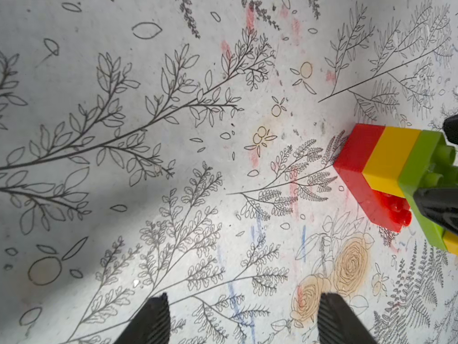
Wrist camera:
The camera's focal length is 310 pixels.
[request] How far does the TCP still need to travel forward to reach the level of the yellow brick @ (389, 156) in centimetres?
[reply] 7.6
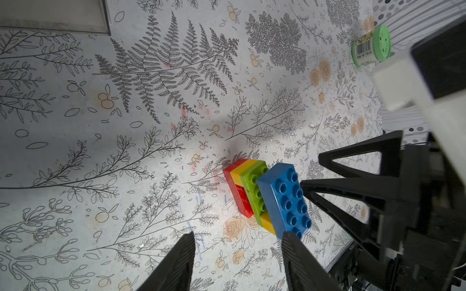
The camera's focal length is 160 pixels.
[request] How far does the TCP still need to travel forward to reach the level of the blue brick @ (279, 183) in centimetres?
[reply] 4.7
